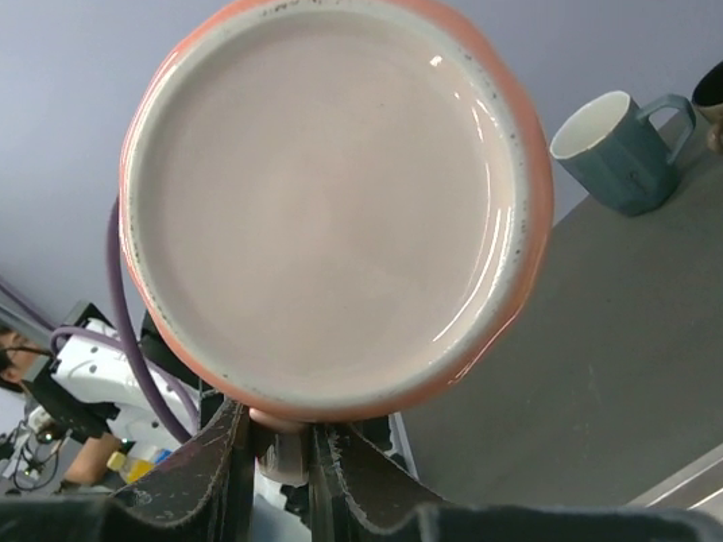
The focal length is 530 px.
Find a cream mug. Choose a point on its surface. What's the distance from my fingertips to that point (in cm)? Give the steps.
Where the fingertips would meet: at (285, 395), depth ≈ 14.9 cm
Cream mug: at (336, 198), depth ≈ 8.9 cm
Forward = object depth - fingertip depth = 8.9 - 14.9 = -6.0 cm
Right of the fingertips ≈ 1.0 cm
Down from the fingertips ≈ -4.1 cm
Total distance = √(forward² + right² + down²) = √((-6.0)² + 1.0² + (-4.1)²) = 7.3 cm
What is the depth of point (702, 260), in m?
0.467
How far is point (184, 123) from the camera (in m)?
0.089
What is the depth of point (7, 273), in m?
0.765
